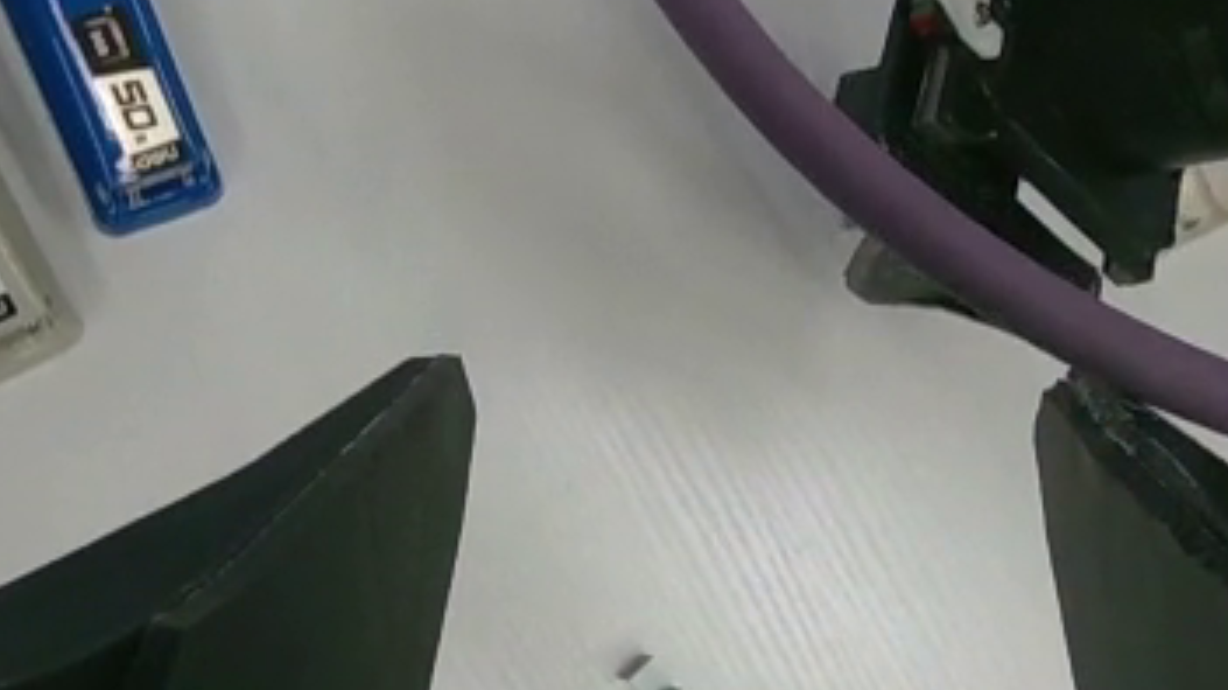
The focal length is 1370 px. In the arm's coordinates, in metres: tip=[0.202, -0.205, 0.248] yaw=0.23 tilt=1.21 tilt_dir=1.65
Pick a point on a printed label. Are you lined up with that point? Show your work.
Printed label: at (134, 99)
Spot straight below the gripper: (428, 558)
Offset right in the picture ≈ -0.083 m
Offset up in the picture ≈ 0.099 m
Picture right, in the arm's axes = (cos(yaw), sin(yaw)) = (cos(0.23), sin(0.23)) = (0.974, 0.228)
Picture up, in the arm's axes = (-sin(yaw), cos(yaw)) = (-0.228, 0.974)
Move = offset right × picture right + offset up × picture up = -0.083 × (0.974, 0.228) + 0.099 × (-0.228, 0.974) = (-0.103, 0.078) m
Target = tip + move = (0.202, -0.205) + (-0.103, 0.078) = (0.099, -0.127) m
Distance to move = √((-0.103)² + 0.078²) = 0.129 m
Lined up (within 0.02 m)? 0.129 ≥ 0.02, so no
